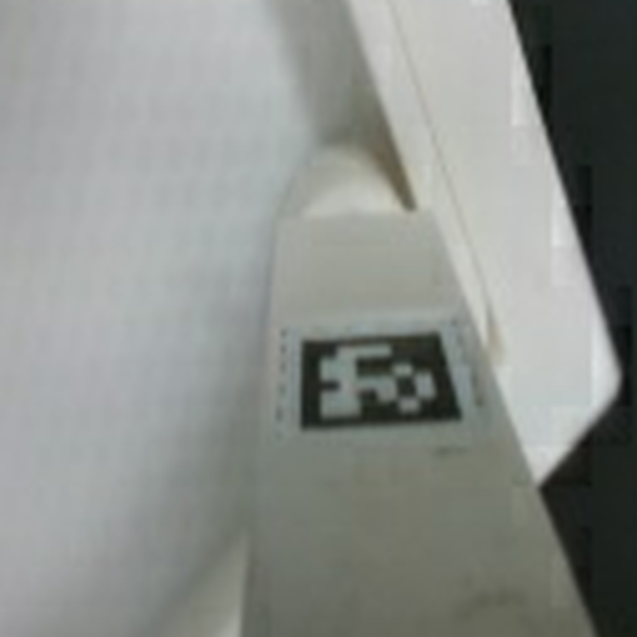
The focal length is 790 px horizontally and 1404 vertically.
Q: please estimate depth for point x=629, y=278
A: 20.7 cm
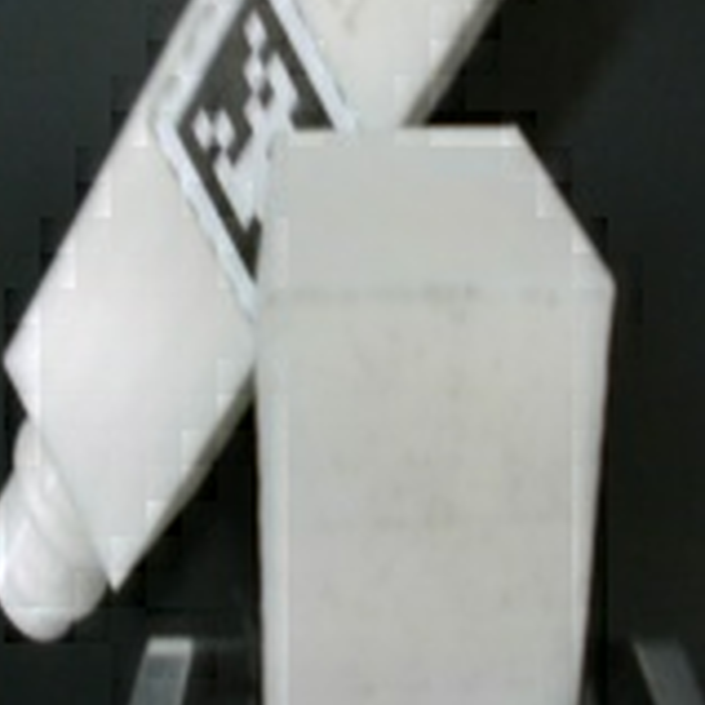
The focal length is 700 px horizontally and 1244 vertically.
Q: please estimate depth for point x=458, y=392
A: 6.8 cm
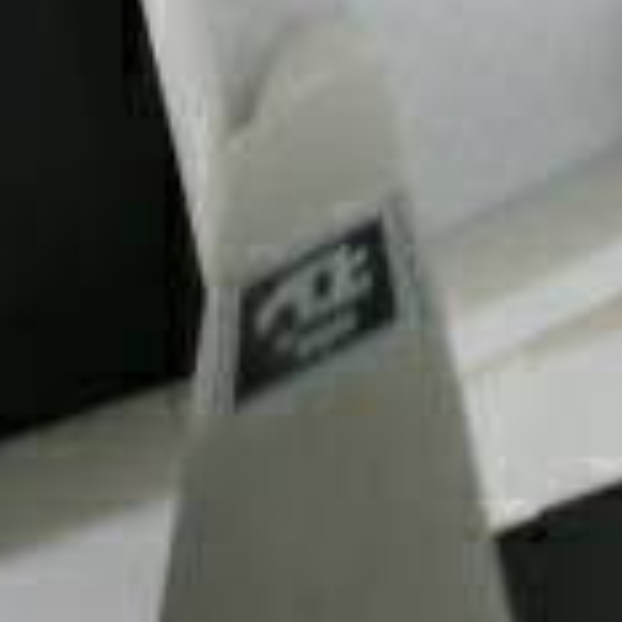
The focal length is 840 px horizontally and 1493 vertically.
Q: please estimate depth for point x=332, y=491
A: 8.5 cm
